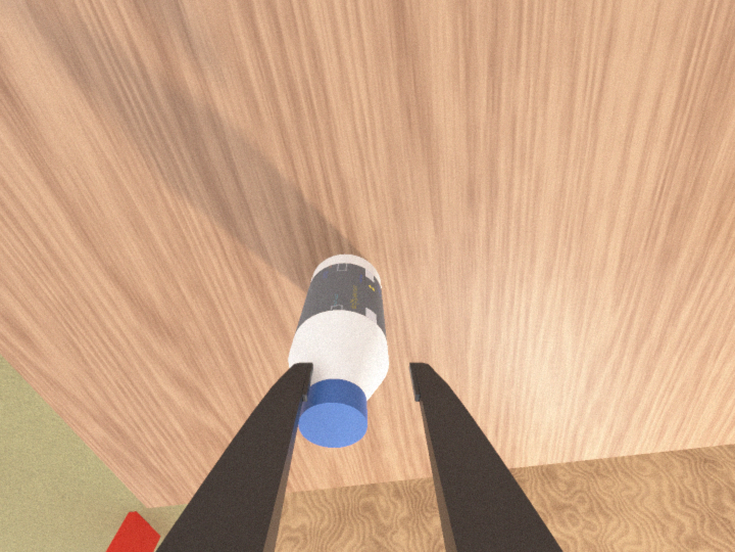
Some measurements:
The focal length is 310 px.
TCP lateral offset to the bottle:
0.9 cm to the left
pixel (704, 8) lateral displacement from the fingertips:
18.4 cm to the right
horizontal and vertical end effector correction for pixel (251, 192):
7.3 cm to the left; 5.8 cm up
EE-frame delta to pixel (558, 147):
12.6 cm to the right; 8.6 cm up; 10.1 cm forward
